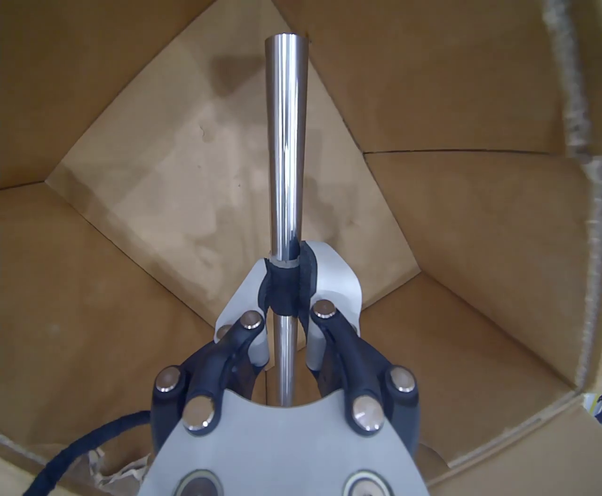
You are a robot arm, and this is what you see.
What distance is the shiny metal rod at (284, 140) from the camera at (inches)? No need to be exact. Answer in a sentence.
In camera coordinates, the shiny metal rod at (284, 140) has a depth of 4 in.

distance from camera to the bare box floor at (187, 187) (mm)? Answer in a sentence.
From the viewpoint of this photo, the bare box floor at (187, 187) is 186 mm away.

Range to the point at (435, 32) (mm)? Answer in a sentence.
The point at (435, 32) is at a depth of 66 mm.

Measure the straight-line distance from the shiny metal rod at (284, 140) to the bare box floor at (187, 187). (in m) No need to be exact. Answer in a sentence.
A straight line from the shiny metal rod at (284, 140) to the bare box floor at (187, 187) would be 0.13 m long.

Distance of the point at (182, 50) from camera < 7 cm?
No

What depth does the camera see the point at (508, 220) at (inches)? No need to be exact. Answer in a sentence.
Along the camera's viewing axis, the point at (508, 220) is 4 in out.

